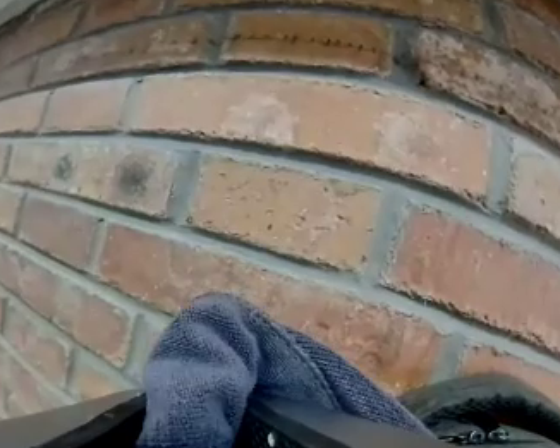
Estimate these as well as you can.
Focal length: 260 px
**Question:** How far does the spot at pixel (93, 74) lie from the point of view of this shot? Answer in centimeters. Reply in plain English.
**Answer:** In this image, the depth of the spot at pixel (93, 74) is roughly 18.2 centimeters.

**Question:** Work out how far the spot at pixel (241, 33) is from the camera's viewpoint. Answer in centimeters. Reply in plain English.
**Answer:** The spot at pixel (241, 33) has a depth from the camera of 16.6 centimeters.

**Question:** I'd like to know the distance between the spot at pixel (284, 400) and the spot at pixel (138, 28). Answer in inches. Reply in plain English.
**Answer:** The actual distance between the spot at pixel (284, 400) and the spot at pixel (138, 28) is close to 11.1 inches.

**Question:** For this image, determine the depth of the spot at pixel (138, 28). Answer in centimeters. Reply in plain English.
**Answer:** The camera is separated from the spot at pixel (138, 28) by 18.1 centimeters.

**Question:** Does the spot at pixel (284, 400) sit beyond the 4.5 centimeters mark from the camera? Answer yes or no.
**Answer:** Yes.

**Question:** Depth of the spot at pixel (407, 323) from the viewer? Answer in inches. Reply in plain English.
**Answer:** Seen from the camera, the spot at pixel (407, 323) lies at a depth of 5.3 inches.

